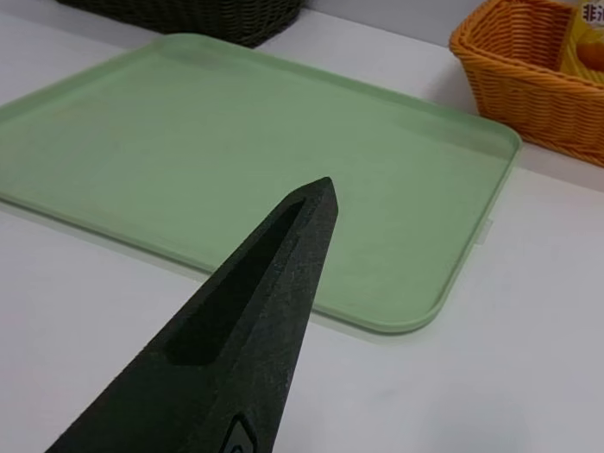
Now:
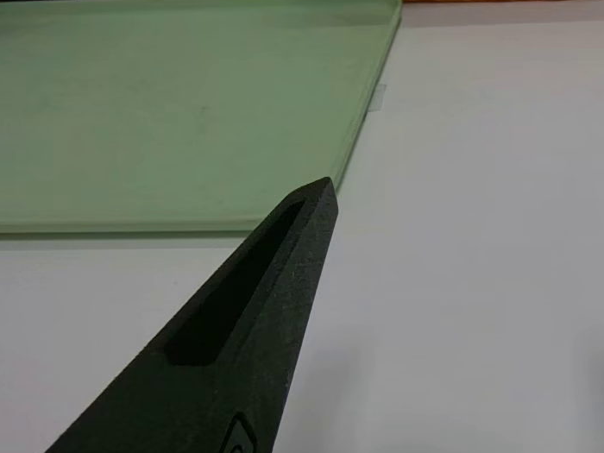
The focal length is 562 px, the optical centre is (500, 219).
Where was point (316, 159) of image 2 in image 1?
[427, 274]
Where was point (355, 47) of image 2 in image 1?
[475, 174]
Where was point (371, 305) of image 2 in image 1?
[445, 422]
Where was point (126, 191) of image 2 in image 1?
hidden
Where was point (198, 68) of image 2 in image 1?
[350, 152]
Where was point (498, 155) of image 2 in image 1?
[566, 320]
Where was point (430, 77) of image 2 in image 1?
[529, 224]
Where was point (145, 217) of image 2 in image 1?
hidden
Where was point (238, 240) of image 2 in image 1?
[356, 329]
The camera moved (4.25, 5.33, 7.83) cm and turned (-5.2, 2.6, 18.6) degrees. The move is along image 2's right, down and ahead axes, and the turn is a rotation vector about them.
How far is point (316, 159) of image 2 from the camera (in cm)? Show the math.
Match in image 1: (427, 274)
Lens distortion: small
Without the rotation = (427, 274) rotated by (5.2, -2.6, -18.6) degrees = (415, 248)
Shift in x = 415 - 316 = 99 px
Pixels from centre = 415 - 500 = -85 px
Depth = (focal length * move right - pixels from centre * move ahead) / shift = (562 * 4.25 - (-85) * 7.83) / 99 = (2388.5 - (-665.55)) / 99 = 3054.05 / 99 = 30.8 cm
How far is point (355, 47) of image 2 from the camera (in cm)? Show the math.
Match in image 1: (475, 174)
Lens distortion: small
Without the rotation = (475, 174) rotated by (5.2, -2.6, -18.6) degrees = (428, 137)
Shift in y = 137 - 47 = 90 px
Pixels from centre = 137 - 219 = -82 px
Depth = (focal length * move down - pixels from centre * move ahead) / shift = (562 * 5.33 - (-82) * 7.83) / 90 = (2995.46 - (-642.06)) / 90 = 3637.52 / 90 = 40.4 cm
